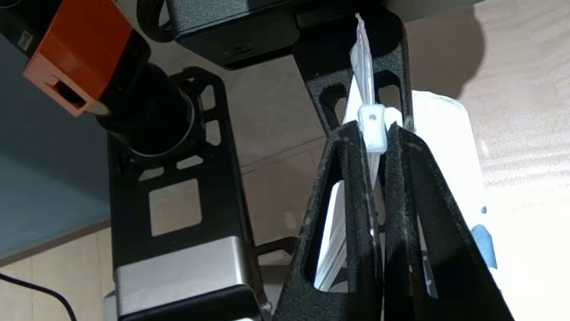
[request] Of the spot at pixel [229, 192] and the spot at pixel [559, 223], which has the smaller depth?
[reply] spot at pixel [559, 223]
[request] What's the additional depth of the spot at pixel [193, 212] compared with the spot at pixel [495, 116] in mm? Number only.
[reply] 217
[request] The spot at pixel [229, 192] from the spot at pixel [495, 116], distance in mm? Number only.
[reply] 301
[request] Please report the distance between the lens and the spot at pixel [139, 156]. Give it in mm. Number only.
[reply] 586
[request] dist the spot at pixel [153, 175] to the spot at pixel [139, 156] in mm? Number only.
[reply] 26
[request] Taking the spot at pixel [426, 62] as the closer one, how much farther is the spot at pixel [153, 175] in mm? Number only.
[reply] 214
